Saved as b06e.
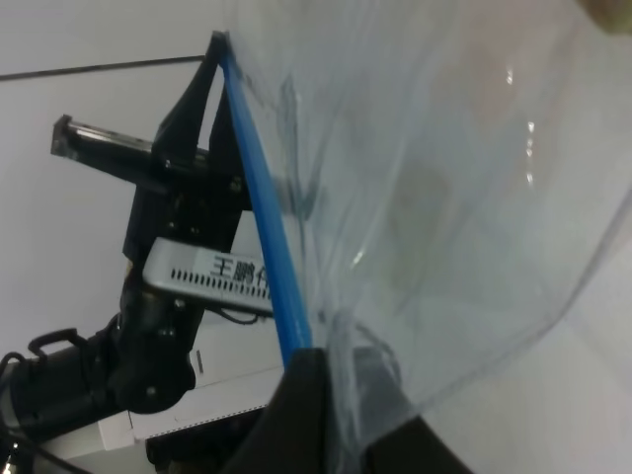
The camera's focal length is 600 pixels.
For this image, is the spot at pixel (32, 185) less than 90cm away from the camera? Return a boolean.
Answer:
True
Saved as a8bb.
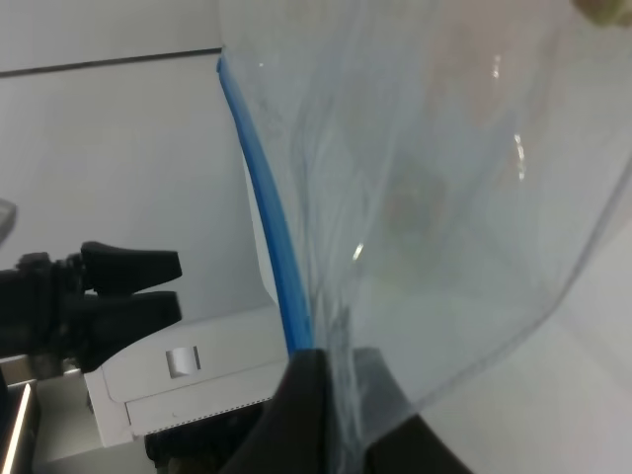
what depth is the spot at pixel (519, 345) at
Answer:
25.2cm.
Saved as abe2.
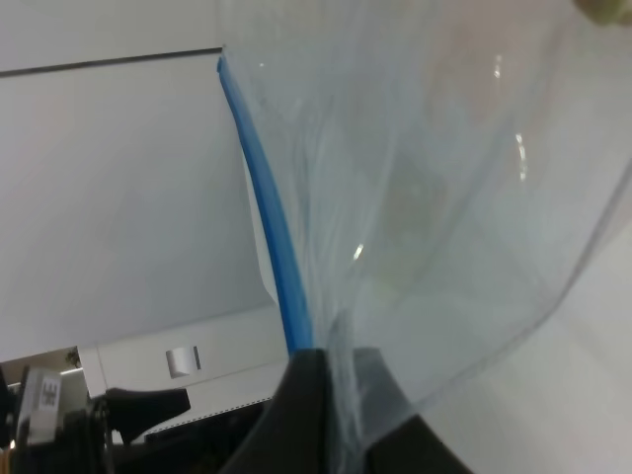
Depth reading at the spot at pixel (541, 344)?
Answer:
24.0cm.
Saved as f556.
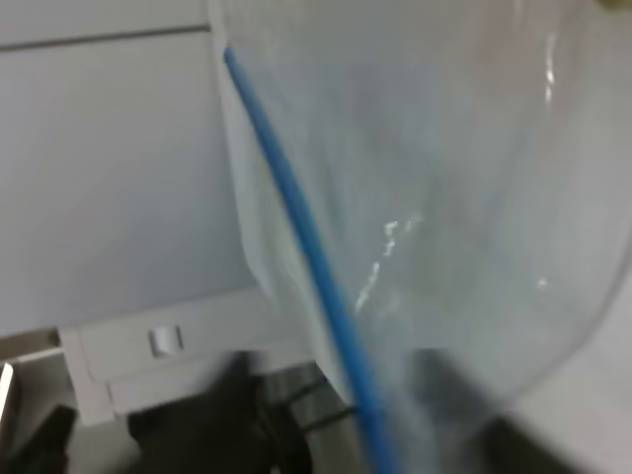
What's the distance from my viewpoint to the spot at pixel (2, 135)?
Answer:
69.1cm.
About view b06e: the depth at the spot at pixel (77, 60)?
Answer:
68.4cm.
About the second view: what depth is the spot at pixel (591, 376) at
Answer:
21.6cm.
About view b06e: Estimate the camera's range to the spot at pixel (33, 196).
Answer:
74.9cm.
